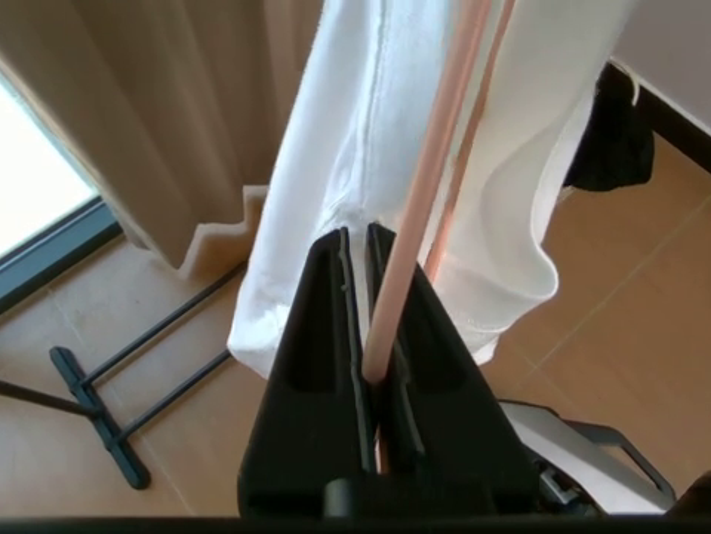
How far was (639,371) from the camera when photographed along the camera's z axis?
4.040 ft

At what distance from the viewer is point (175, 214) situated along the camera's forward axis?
1158mm

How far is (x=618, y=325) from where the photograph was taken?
1.274 meters

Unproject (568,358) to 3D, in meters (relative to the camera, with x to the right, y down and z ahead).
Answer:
(0.522, 0.225, 1.237)

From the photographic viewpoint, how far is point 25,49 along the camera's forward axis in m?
0.621

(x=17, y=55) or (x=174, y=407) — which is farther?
(x=174, y=407)

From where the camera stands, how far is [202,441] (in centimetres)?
111.7

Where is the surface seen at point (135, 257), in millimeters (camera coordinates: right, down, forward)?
(-605, -27, 1294)

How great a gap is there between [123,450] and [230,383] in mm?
279

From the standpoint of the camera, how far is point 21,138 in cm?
103.5

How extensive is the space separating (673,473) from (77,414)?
1345mm

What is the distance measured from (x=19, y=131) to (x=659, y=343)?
1.596 meters

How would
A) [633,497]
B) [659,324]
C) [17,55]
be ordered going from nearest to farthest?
[17,55], [633,497], [659,324]

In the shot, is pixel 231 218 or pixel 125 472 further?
pixel 231 218

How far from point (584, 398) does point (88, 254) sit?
1.331 meters

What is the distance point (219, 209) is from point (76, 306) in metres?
0.460

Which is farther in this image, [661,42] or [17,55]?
[661,42]

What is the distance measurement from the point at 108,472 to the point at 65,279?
52.3 cm

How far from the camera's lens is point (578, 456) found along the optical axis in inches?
35.51

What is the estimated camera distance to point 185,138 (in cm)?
98.1

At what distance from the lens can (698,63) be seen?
1.345m

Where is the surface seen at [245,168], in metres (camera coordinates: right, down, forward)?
(-0.290, -0.258, 1.252)

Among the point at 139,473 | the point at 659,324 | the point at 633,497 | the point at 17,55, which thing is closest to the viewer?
the point at 17,55
